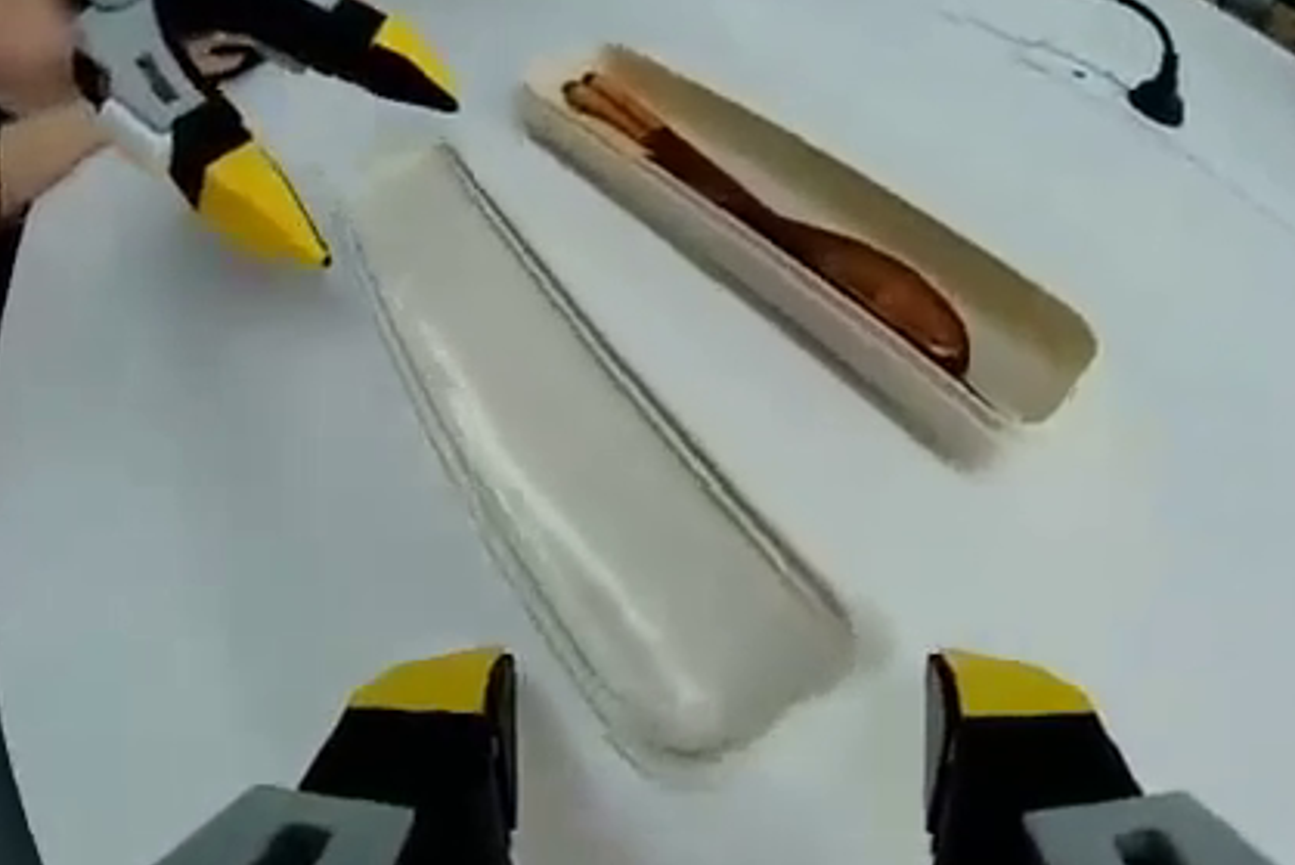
Q1. What's farther from the viewpoint: the case near column 906, row 215 or the lid near column 580, row 466?
A1. The case

Q2. How wide does the hand have to open to take the lid near column 580, row 466? (in mm)
A2. Approximately 56 millimeters

Q3. If you measured straight from the case near column 906, row 215 to the spoon near column 875, row 289 with a ruler, what would you get? (in mm)
A3. Approximately 32 millimeters

